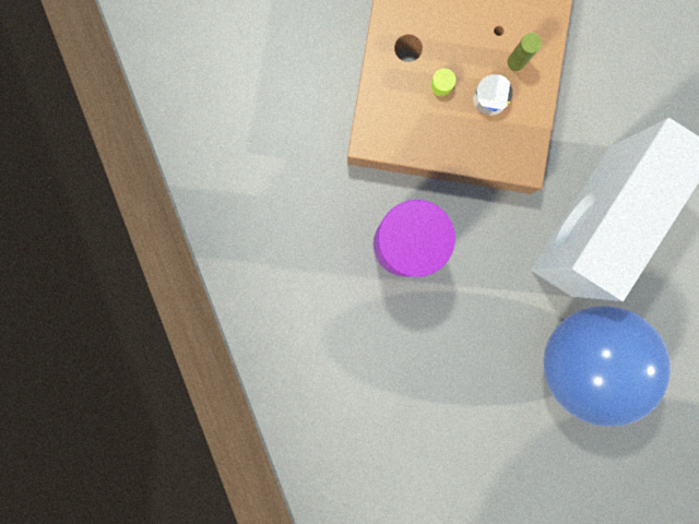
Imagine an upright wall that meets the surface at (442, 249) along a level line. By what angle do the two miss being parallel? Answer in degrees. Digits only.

90

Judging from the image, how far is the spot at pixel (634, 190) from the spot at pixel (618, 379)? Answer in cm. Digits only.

8.2

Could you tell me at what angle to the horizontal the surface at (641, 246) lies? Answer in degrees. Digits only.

0

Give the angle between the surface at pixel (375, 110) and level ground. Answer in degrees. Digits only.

0

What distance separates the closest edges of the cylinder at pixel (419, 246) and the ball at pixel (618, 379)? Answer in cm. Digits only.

6.5

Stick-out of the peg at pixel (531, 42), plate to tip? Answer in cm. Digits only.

2.8

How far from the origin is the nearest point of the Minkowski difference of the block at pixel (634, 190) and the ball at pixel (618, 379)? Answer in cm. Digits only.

0.4

